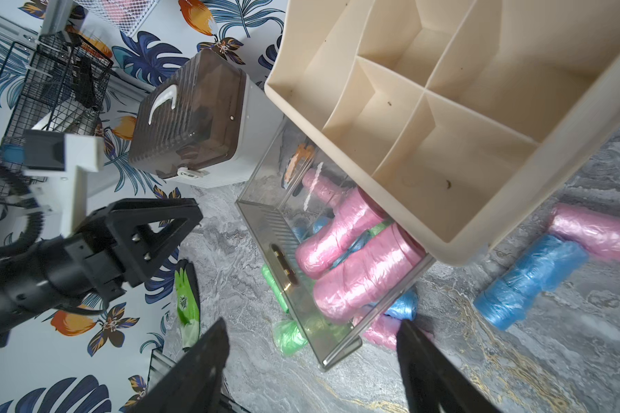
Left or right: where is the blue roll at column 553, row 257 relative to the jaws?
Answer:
right
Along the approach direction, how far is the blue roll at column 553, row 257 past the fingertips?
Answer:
13.0 centimeters
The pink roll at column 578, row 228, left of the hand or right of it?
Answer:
right
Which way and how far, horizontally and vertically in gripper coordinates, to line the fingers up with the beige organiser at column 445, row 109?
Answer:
right 6.5 centimeters, up 7.5 centimeters
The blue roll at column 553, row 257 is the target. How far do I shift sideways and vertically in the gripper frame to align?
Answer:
right 24.5 centimeters, down 6.6 centimeters
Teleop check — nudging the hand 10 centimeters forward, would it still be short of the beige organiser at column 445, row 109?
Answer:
nope
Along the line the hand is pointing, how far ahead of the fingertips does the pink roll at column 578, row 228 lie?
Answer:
14.0 centimeters
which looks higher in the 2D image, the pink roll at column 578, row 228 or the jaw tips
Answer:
the pink roll at column 578, row 228
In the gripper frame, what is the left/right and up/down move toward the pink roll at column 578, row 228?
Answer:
right 26.8 centimeters, down 4.0 centimeters
